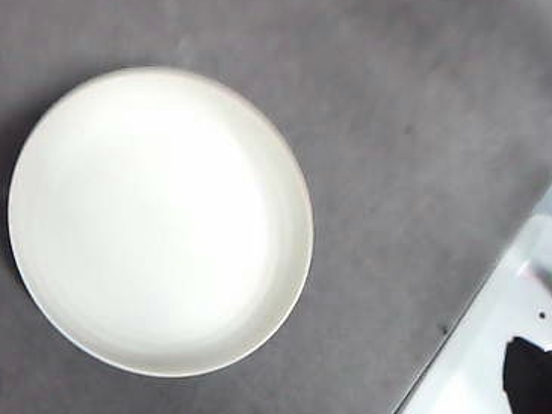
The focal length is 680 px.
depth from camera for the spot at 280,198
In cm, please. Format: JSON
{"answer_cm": 49.6}
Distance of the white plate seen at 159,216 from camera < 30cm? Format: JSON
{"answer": false}
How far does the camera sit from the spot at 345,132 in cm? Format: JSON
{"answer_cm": 55.5}
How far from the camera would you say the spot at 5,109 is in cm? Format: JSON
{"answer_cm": 45.5}
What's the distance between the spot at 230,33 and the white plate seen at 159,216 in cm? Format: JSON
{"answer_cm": 16.6}
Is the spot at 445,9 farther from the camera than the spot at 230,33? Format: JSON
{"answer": true}
